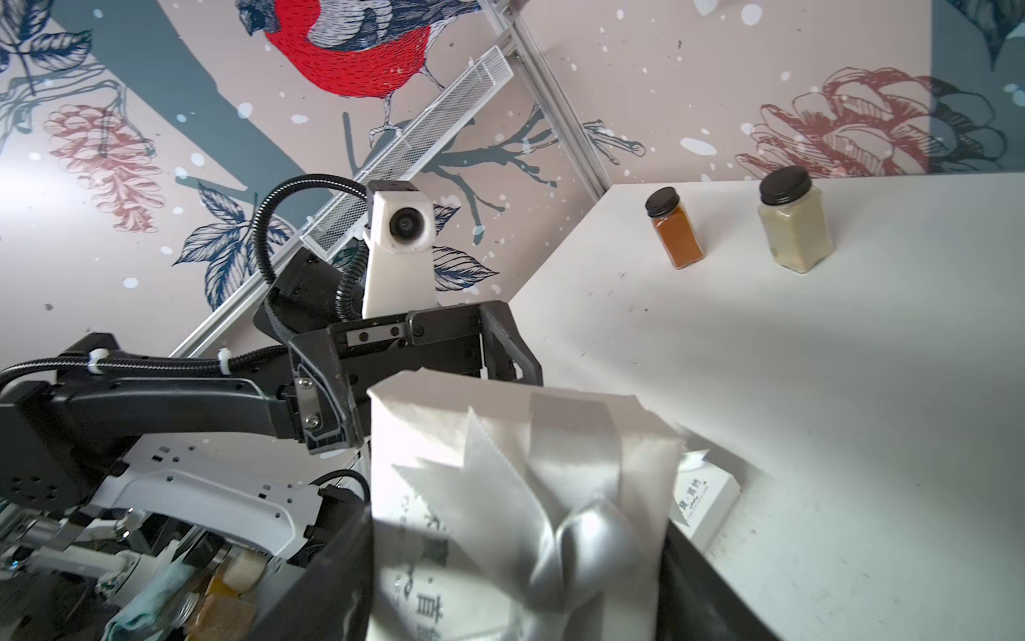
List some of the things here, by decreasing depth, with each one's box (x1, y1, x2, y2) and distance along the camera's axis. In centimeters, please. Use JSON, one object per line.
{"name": "light blue cloth", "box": [102, 559, 196, 641], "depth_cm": 59.5}
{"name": "orange spice jar", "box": [645, 186, 704, 270], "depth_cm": 48.4}
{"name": "jar with pale contents", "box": [759, 166, 833, 273], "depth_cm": 36.9}
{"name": "small white box", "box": [670, 450, 740, 553], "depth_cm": 30.5}

